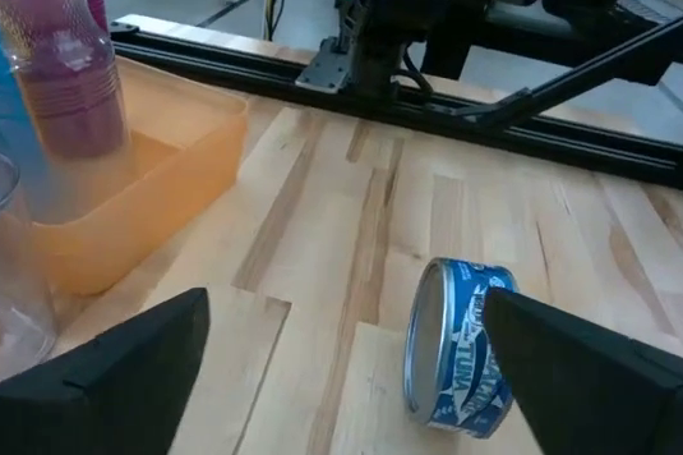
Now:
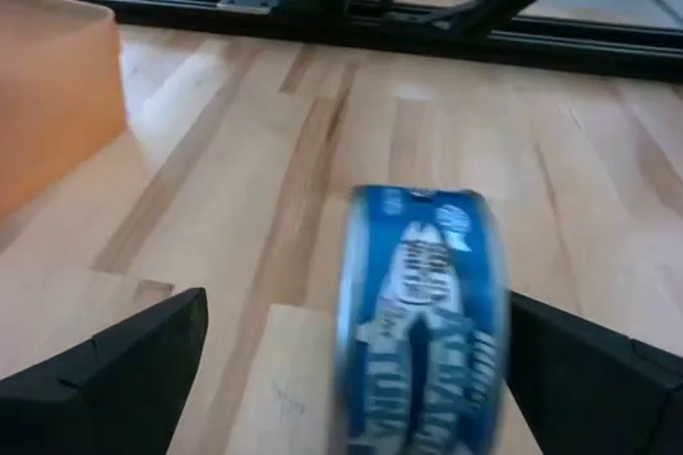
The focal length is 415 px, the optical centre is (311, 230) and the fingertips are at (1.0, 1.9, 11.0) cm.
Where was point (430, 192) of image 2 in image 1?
[481, 267]
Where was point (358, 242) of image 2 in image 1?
[449, 293]
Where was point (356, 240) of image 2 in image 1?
[448, 293]
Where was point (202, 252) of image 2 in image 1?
[305, 281]
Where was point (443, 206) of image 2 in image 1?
[492, 277]
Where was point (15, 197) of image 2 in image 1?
[174, 227]
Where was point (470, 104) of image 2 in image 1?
[489, 182]
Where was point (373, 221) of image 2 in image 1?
[456, 282]
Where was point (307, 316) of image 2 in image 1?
[380, 332]
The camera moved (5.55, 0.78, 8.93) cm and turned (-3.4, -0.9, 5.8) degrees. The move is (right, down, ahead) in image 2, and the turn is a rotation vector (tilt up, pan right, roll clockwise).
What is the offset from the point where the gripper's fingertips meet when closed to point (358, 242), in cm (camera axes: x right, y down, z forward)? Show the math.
Match in image 1: (449, 293)
Lens distortion: small
Without the rotation = (449, 293) rotated by (3.4, 0.9, -5.8) degrees = (460, 254)
Parallax in x = 460 - 358 = 102 px
Pixels from centre = 460 - 311 = 149 px
Depth = (focal length * move right - pixels from centre * move ahead) / parallax = (415 * 5.55 - 149 * 8.93) / 102 = (2303.25 - 1330.57) / 102 = 972.68 / 102 = 9.5 cm
Right of the camera = (x - centre x) * depth / focal length = (358 - 311) * 9.5 / 415 = 1.1 cm
Down from the camera = (y - centre y) * depth / focal length = (242 - 230) * 9.5 / 415 = 0.3 cm
Offset = (right, down, depth) - fingertips = (1.1, 0.3, 9.5) - (1.0, 1.9, 11.0) = (0.1, -1.6, -1.5) cm
Would closing now pinch that exact spot? no
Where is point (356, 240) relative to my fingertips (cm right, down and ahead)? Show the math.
Match in image 1: (448, 293)
Lens distortion: small
Without the rotation = (448, 293) rotated by (3.4, 0.9, -5.8) degrees = (459, 254)
Parallax in x = 459 - 356 = 103 px
Pixels from centre = 459 - 311 = 148 px
Depth = (focal length * move right - pixels from centre * move ahead) / parallax = (415 * 5.55 - 148 * 8.93) / 103 = (2303.25 - 1321.64) / 103 = 981.61 / 103 = 9.5 cm
Right of the camera = (x - centre x) * depth / focal length = (356 - 311) * 9.5 / 415 = 1.0 cm
Down from the camera = (y - centre y) * depth / focal length = (240 - 230) * 9.5 / 415 = 0.2 cm
Offset = (right, down, depth) - fingertips = (1.0, 0.2, 9.5) - (1.0, 1.9, 11.0) = (0.0, -1.7, -1.5) cm
Would closing now pinch that exact spot? no
